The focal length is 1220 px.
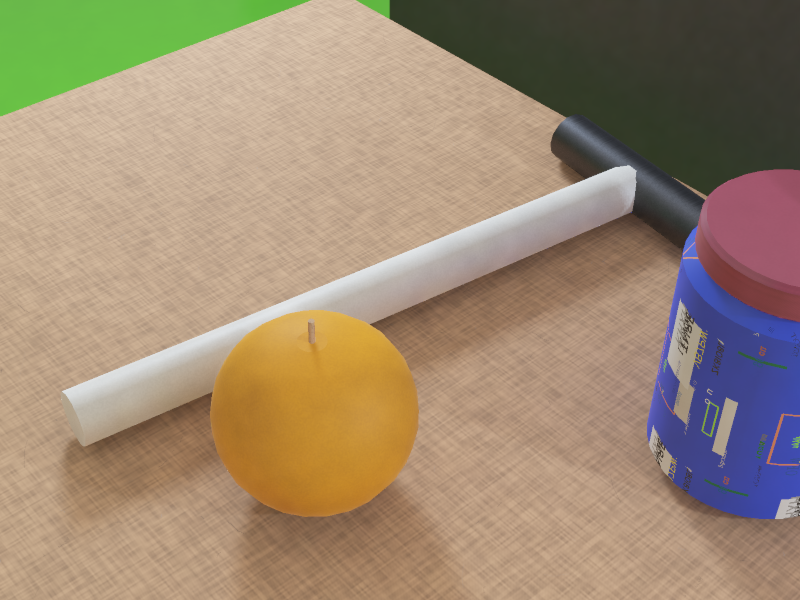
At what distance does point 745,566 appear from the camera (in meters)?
0.469

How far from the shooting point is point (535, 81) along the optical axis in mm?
806

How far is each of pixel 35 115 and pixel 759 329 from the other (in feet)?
1.495

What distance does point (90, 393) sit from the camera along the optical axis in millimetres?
499

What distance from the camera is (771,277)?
41.5 centimetres

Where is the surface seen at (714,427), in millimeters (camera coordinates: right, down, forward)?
(119, 48, 460)

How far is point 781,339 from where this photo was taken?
421 millimetres

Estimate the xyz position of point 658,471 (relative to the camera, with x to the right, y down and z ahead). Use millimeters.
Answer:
(107, 71, 505)

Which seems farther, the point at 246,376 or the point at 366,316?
the point at 366,316

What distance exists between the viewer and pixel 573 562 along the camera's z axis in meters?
0.469

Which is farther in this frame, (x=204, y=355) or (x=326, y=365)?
(x=204, y=355)

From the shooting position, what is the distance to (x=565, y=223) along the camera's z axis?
0.604 meters

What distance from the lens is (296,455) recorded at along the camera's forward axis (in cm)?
43.8

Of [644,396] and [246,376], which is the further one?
[644,396]

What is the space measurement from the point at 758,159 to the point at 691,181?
5.4cm

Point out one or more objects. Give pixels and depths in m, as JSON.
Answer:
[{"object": "hammer", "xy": [409, 275], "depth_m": 0.564}]

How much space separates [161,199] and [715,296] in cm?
32.4

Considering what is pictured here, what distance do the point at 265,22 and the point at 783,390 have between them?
1.566 ft
